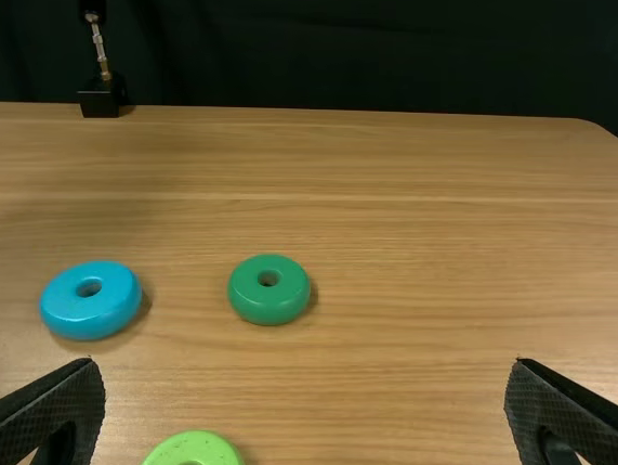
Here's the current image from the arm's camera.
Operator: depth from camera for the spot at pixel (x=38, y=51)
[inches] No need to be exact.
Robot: 25 in
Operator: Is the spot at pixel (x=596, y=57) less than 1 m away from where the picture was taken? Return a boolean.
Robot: true
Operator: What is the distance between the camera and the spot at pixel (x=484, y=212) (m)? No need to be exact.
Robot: 0.41 m
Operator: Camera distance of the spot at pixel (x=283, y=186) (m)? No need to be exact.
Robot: 0.43 m
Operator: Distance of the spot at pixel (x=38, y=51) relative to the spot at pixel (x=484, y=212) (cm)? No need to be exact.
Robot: 68 cm
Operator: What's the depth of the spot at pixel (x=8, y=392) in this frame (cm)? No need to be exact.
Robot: 24 cm
